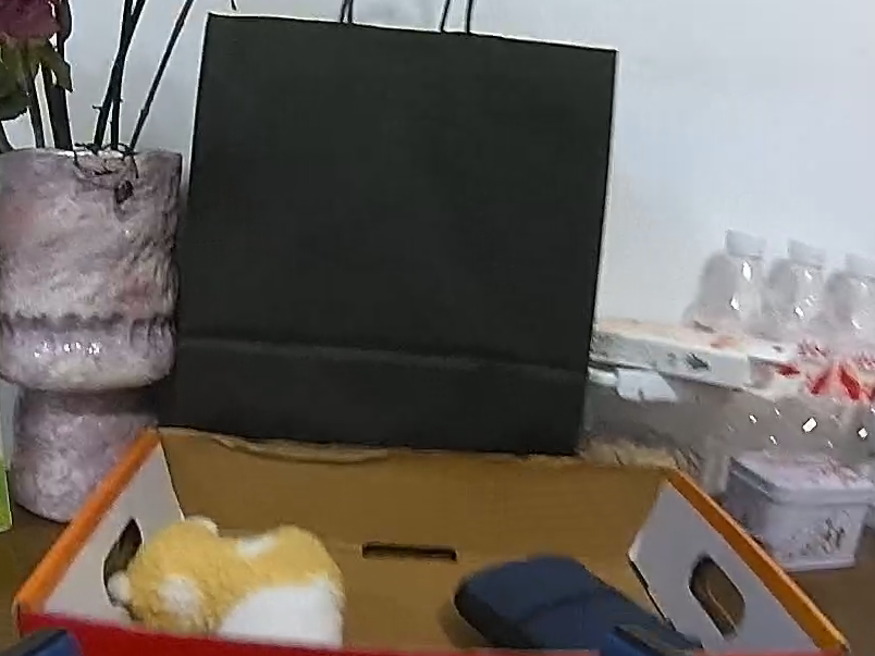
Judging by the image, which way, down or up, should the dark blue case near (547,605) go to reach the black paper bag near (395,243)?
Up.
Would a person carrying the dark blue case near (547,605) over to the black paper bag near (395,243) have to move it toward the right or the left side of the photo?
Left.
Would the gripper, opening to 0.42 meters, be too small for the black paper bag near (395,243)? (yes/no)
No.
